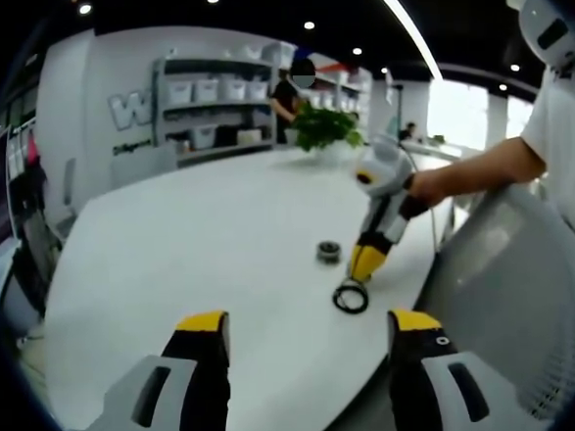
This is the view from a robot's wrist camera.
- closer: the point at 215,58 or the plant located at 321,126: The plant located at 321,126.
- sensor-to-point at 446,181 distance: 9.6 inches.
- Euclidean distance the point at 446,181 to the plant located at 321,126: 28.2 inches.
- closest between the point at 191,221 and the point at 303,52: The point at 191,221.
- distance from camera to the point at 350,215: 18.7 inches.
